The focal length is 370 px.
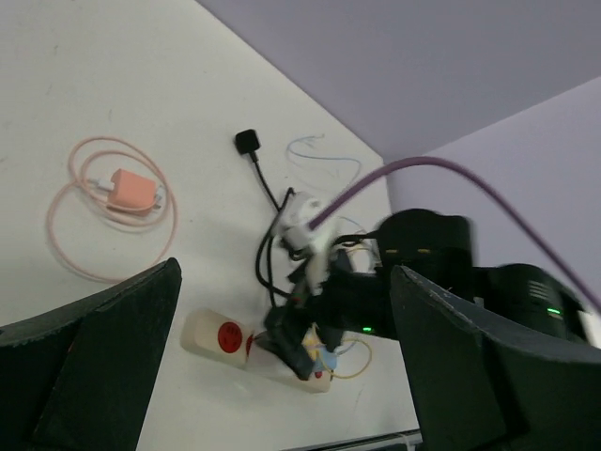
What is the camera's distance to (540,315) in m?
0.257

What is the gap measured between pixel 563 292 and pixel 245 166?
1.516 ft

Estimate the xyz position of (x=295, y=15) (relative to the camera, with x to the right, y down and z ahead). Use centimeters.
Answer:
(-0.7, -39.3, 67.5)

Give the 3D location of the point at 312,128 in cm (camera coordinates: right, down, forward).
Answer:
(2.9, -22.1, 81.5)

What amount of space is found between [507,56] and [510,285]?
686 mm

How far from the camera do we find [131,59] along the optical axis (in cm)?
49.6

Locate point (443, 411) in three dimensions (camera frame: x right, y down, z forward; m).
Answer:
(0.038, 0.048, 0.096)

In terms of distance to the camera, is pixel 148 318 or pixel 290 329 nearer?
pixel 148 318

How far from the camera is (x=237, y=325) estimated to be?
0.457 metres

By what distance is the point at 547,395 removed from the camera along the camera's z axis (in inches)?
2.20

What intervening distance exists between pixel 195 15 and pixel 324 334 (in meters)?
0.582

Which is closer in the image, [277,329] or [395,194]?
[277,329]

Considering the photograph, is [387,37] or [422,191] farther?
[422,191]

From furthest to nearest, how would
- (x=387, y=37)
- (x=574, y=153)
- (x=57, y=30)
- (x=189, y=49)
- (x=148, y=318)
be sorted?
1. (x=574, y=153)
2. (x=387, y=37)
3. (x=189, y=49)
4. (x=57, y=30)
5. (x=148, y=318)

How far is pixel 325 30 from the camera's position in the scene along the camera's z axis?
27.70 inches

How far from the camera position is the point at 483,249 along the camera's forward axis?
2.920 feet

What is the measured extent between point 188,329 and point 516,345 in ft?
1.324

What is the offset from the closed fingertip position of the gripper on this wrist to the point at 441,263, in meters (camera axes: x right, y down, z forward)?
(0.105, 0.007, 0.105)

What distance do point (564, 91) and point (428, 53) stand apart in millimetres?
375

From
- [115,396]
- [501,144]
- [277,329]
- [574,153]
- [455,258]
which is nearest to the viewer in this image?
[115,396]

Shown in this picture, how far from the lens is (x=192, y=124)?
547mm

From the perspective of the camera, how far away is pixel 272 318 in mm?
316

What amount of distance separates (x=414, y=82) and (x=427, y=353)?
83.5 centimetres

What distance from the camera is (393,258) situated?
0.258 m

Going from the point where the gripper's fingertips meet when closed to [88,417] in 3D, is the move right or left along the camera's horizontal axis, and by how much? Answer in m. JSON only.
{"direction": "left", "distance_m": 0.044}

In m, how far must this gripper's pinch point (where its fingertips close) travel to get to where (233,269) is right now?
0.383

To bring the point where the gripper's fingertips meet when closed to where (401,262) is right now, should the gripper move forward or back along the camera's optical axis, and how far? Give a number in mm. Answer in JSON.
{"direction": "forward", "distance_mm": 106}
